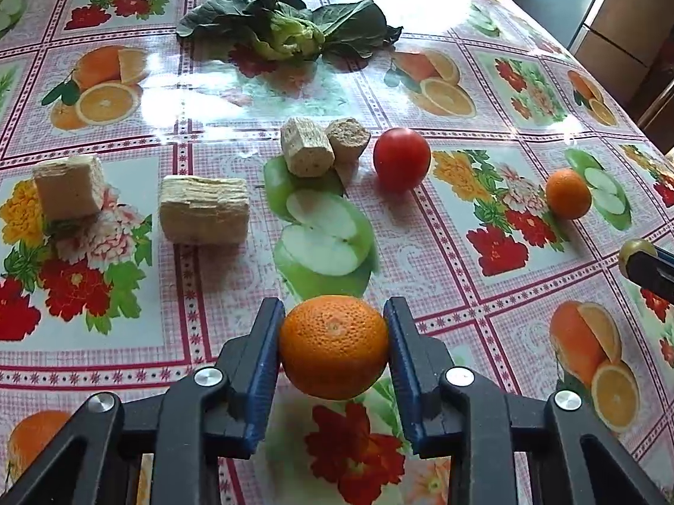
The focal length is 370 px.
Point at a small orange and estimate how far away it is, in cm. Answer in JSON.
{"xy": [332, 339], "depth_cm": 9.8}
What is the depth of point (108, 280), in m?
0.129
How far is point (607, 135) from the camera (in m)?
0.301
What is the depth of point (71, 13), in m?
0.214
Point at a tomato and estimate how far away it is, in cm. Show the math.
Position in the image: (402, 151)
Endpoints: (402, 128), (402, 191)
Size in the image = 191 - 128 = 63 px
Real size ~ 3.3 cm
Distance from the camera = focal length * real size / size in the image = 370 * 3.3 / 63 = 19.4 cm
